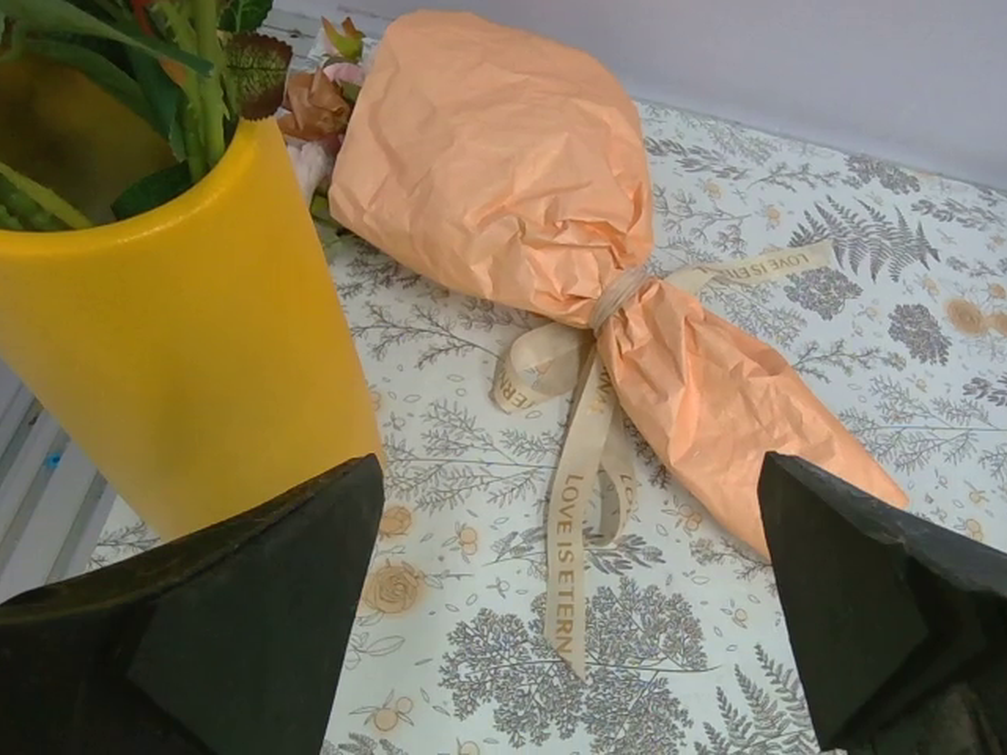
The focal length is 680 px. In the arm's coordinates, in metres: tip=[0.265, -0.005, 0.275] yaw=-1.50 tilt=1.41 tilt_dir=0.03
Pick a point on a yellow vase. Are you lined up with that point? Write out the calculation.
Yellow vase: at (161, 318)
Going straight down, the gripper lands at: (471, 656)
Offset right in the image ≈ -0.103 m
Offset up in the image ≈ 0.044 m
Image right, in the arm's axes = (cos(yaw), sin(yaw)) = (cos(-1.50), sin(-1.50)) = (0.071, -0.997)
Image up, in the arm's axes = (-sin(yaw), cos(yaw)) = (0.997, 0.071)
Move = offset right · image right + offset up · image up = -0.103 · (0.071, -0.997) + 0.044 · (0.997, 0.071) = (0.037, 0.106) m
Target = tip + move = (0.265, -0.005) + (0.037, 0.106) = (0.302, 0.101) m
Length of the move = √(0.037² + 0.106²) = 0.112 m
Lined up (within 0.02 m)? 0.112 ≥ 0.02, so no
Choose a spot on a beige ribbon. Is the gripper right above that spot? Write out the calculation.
Beige ribbon: at (549, 365)
Going straight down, the gripper lands at: (471, 656)
Offset right in the image ≈ 0.040 m
Offset up in the image ≈ 0.194 m
Image right, in the arm's axes = (cos(yaw), sin(yaw)) = (cos(-1.50), sin(-1.50)) = (0.071, -0.997)
Image up, in the arm's axes = (-sin(yaw), cos(yaw)) = (0.997, 0.071)
Move = offset right · image right + offset up · image up = 0.040 · (0.071, -0.997) + 0.194 · (0.997, 0.071) = (0.196, -0.026) m
Target = tip + move = (0.265, -0.005) + (0.196, -0.026) = (0.461, -0.031) m
Length of the move = √(0.196² + (-0.026)²) = 0.198 m
Lined up (within 0.02 m)? 0.198 ≥ 0.02, so no
